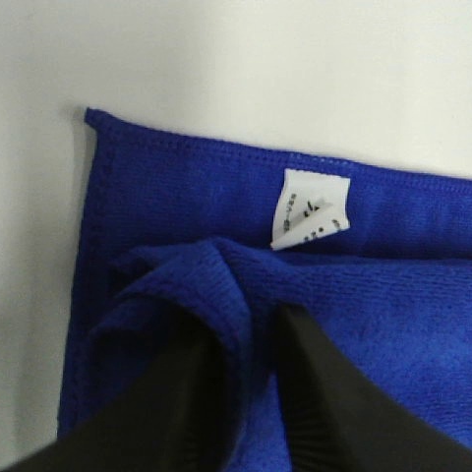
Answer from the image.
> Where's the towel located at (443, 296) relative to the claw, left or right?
Right, judging by the image.
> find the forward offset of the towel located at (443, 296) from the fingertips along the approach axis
25 millimeters or so.
